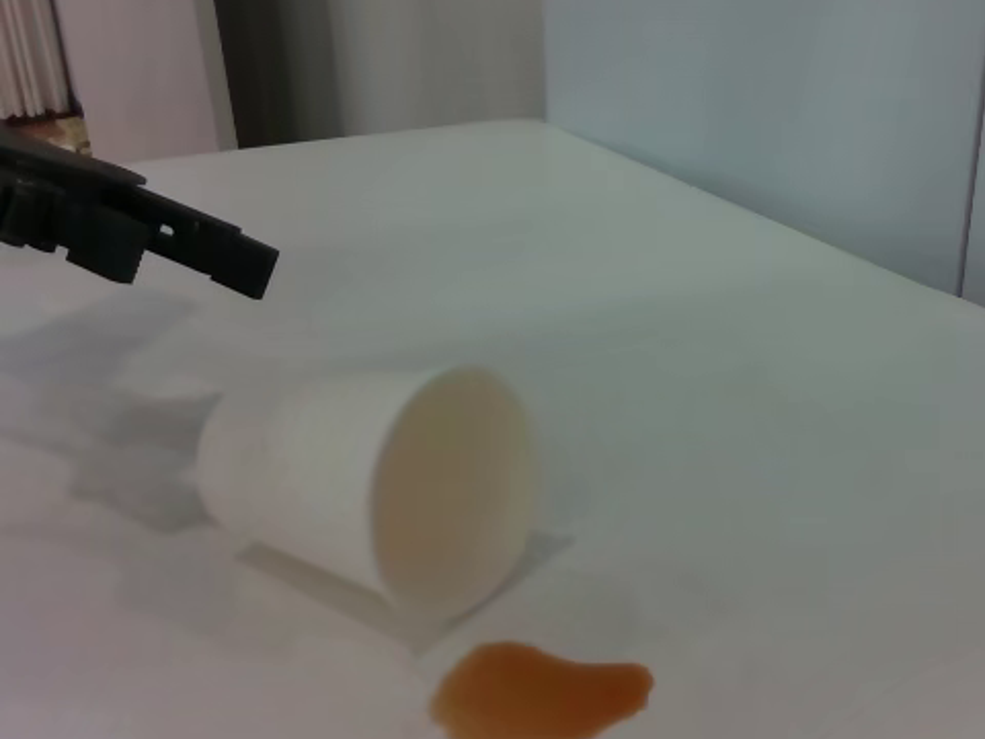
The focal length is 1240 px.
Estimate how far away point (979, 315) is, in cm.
61.1
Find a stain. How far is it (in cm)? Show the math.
Location: (540, 698)
Edges: (429, 703), (654, 685)
Size in pixels = √((654 - 429)² + (703 - 685)²) = 226 px
Real size ≈ 6.1 cm
Distance from the camera = focal length × real size / size in pixels = 1240 × 6.1 / 226 = 33.5 cm
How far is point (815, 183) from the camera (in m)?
0.722
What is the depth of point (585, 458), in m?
0.460
